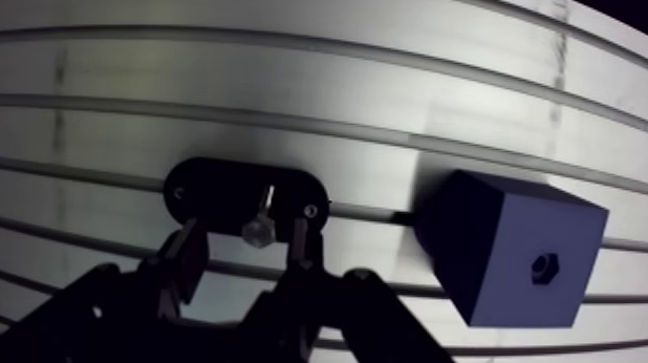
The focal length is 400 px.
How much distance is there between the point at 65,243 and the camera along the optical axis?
10.02 inches

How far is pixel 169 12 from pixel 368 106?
141 mm

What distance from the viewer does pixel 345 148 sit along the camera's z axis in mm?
246

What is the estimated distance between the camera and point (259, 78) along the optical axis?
0.775 feet

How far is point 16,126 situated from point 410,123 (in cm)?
28.6

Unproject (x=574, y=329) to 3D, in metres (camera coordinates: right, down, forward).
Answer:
(0.214, 0.124, 0.277)

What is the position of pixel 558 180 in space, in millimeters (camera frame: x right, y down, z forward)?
(167, -2, 252)

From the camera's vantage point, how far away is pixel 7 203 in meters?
0.247

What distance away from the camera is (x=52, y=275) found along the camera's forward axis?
0.259 meters

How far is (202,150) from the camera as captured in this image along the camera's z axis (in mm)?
244

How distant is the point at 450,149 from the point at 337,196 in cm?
8.0

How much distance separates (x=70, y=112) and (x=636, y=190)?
1.439 ft

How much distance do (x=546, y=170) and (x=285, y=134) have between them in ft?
0.603

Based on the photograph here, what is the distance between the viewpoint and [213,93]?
237 mm

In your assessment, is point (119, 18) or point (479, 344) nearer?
point (119, 18)

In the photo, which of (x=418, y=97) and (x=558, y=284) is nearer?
(x=558, y=284)

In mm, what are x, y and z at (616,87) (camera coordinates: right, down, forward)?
(220, -73, 239)

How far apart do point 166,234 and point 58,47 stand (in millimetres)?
157

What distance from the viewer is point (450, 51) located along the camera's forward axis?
234 millimetres

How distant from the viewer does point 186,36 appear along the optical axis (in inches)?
9.26

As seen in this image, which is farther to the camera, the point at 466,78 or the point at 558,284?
the point at 466,78

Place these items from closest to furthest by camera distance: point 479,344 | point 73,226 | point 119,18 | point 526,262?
point 526,262 < point 119,18 < point 73,226 < point 479,344

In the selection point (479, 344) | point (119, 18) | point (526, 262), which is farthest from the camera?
point (479, 344)
